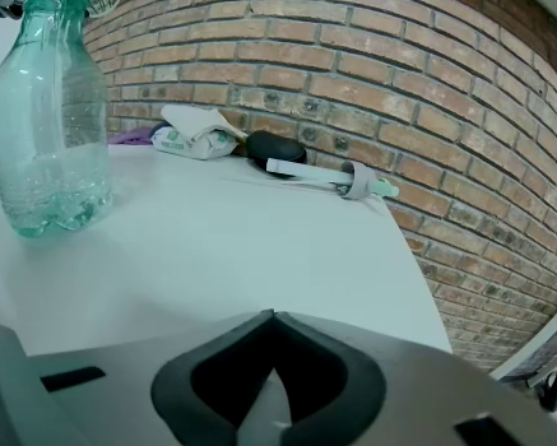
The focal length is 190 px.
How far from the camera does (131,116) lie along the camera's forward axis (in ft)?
1.75

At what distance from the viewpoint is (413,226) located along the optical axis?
439 millimetres

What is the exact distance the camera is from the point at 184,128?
35.6 cm

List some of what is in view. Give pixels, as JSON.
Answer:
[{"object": "bottle", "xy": [50, 103]}]

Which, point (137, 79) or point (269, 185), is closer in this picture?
point (269, 185)

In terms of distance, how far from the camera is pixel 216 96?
1.441 feet

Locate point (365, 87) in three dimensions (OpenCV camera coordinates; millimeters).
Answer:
(191, -295, 345)

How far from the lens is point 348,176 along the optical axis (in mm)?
344

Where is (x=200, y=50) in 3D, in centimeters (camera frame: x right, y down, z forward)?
(-20.9, -47.1, 39.0)

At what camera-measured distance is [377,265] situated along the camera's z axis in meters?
0.19

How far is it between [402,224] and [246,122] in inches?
18.82

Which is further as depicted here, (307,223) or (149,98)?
(149,98)

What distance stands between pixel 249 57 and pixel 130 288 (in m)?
0.53

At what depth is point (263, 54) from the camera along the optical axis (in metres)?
0.37

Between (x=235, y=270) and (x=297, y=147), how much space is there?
26.8 cm

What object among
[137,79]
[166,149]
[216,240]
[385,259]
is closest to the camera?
[216,240]

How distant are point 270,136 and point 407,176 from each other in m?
0.33

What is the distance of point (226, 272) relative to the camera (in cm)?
14.7
